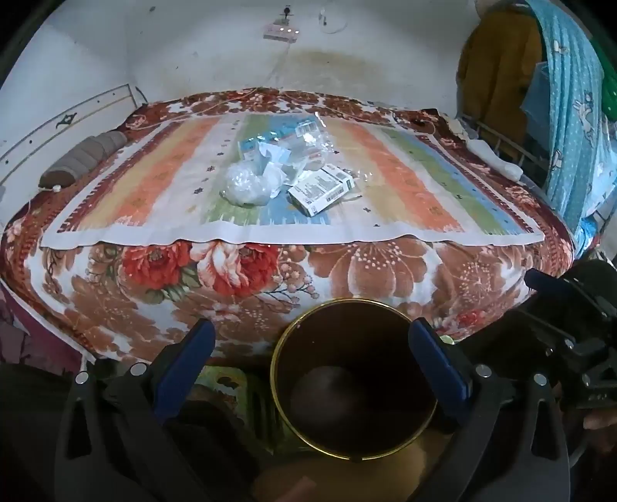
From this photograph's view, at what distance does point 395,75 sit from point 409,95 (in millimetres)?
164

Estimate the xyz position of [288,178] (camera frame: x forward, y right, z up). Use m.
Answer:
(0.454, -0.048, 0.152)

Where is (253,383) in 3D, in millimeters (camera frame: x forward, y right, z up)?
(502, -141, -308)

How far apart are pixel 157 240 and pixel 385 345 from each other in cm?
43.9

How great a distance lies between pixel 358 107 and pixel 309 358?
1.247 meters

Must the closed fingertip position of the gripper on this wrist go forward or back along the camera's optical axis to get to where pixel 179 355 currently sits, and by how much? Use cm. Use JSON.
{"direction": "back", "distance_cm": 5.5}

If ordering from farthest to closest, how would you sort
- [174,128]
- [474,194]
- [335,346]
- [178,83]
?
[178,83] > [174,128] > [474,194] > [335,346]

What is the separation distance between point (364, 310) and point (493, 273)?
11.85 inches

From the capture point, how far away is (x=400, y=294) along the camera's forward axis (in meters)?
0.376

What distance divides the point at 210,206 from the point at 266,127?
0.551m

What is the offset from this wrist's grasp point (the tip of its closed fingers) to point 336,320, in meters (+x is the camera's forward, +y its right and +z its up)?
(0.258, 0.040, -0.075)

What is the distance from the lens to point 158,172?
1.588 feet

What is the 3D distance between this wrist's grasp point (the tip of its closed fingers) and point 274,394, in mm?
184

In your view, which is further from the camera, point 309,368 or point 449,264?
point 309,368

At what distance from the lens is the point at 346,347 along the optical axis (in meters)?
0.460

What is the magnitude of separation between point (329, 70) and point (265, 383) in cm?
148.3

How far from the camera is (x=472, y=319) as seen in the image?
47.9 centimetres

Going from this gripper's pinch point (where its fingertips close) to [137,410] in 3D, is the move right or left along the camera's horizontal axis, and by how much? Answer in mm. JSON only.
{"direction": "left", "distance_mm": 53}

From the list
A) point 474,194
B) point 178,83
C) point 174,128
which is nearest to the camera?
point 474,194

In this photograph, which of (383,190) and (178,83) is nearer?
(383,190)

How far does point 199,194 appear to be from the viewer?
42.2 centimetres

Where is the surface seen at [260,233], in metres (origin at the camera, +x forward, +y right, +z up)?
(0.358, -0.079, 0.034)

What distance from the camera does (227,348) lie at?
466 mm

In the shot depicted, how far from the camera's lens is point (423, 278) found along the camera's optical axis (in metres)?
0.375

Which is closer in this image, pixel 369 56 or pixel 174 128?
pixel 174 128

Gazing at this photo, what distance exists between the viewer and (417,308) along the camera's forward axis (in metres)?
0.404

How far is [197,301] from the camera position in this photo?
338 millimetres
